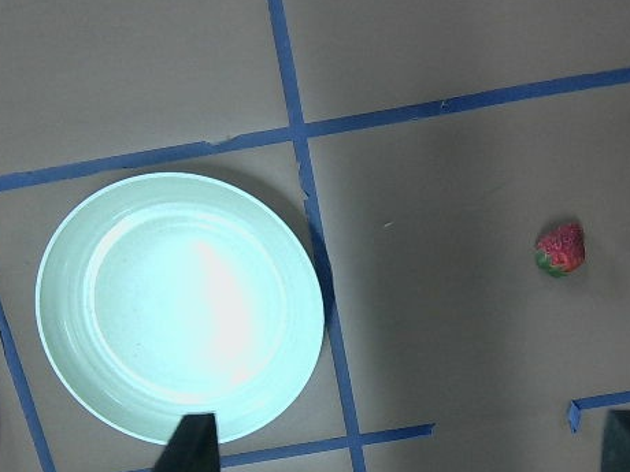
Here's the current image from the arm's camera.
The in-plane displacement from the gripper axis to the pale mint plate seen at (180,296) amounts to 14.8 cm left and 3.9 cm down.
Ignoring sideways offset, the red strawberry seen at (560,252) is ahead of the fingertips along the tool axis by 27.8 cm.
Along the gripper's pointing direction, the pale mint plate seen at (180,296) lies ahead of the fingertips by 29.2 cm.
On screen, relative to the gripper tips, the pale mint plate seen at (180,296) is higher.
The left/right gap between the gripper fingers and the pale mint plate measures 14.8 cm left.
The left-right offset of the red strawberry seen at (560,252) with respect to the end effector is 11.5 cm right.
